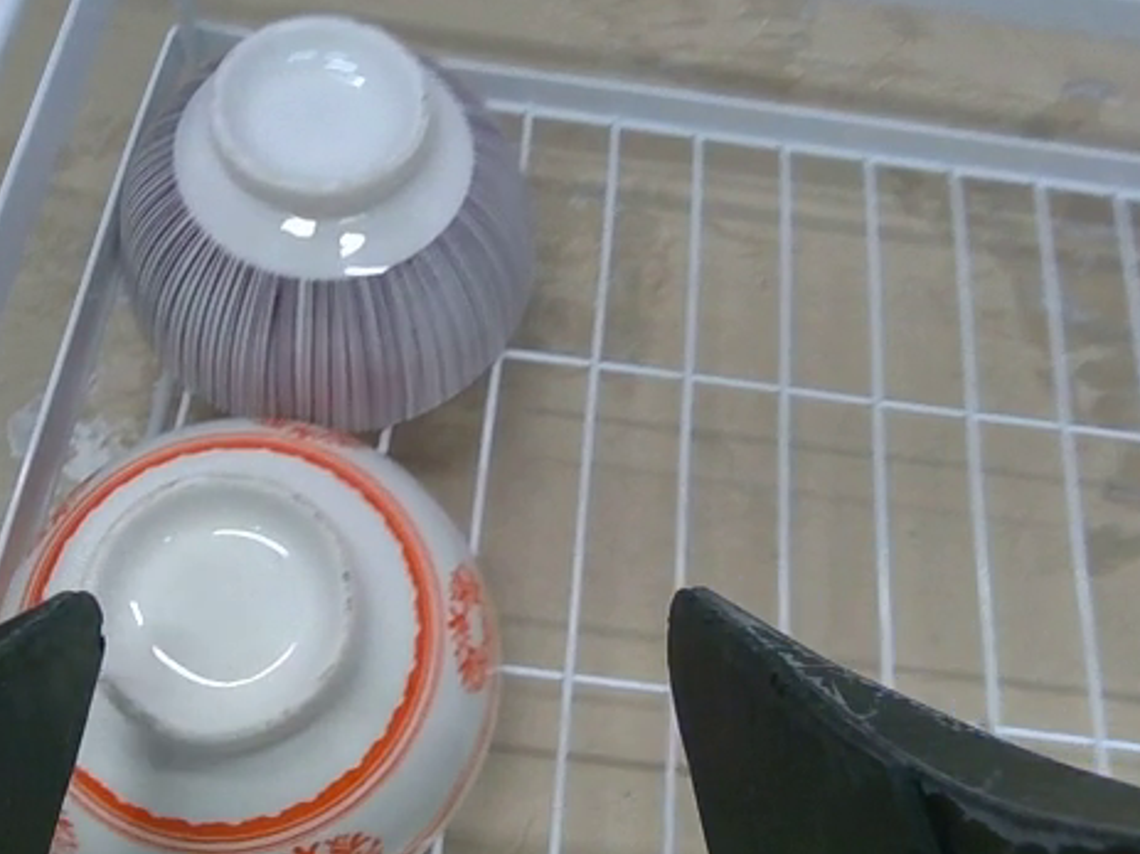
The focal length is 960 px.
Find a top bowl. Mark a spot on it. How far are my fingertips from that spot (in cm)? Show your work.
Where the fingertips would meet: pixel (382, 612), depth ≈ 14.8 cm
Top bowl: pixel (321, 215), depth ≈ 20.9 cm
Forward = object depth - fingertip depth = 20.9 - 14.8 = 6.1 cm
Right of the fingertips ≈ -1.7 cm
Down from the fingertips ≈ -7.6 cm
Straight-line distance = sqrt(forward^2 + right^2 + down^2) = sqrt(6.1^2 + (-1.7)^2 + (-7.6)^2) = 9.9 cm
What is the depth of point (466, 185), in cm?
22.4
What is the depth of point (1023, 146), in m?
0.281
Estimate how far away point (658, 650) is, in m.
0.276
